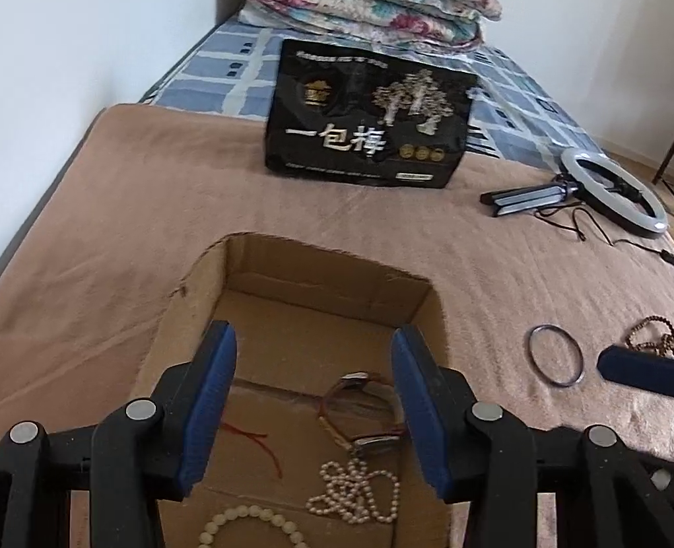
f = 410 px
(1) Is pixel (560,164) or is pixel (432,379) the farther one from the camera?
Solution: pixel (560,164)
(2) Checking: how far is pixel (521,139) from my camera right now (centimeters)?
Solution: 70 cm
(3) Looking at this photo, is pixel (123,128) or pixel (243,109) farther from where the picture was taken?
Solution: pixel (243,109)
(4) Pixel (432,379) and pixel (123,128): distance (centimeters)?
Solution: 48 cm
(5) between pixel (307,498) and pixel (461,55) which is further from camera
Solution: pixel (461,55)
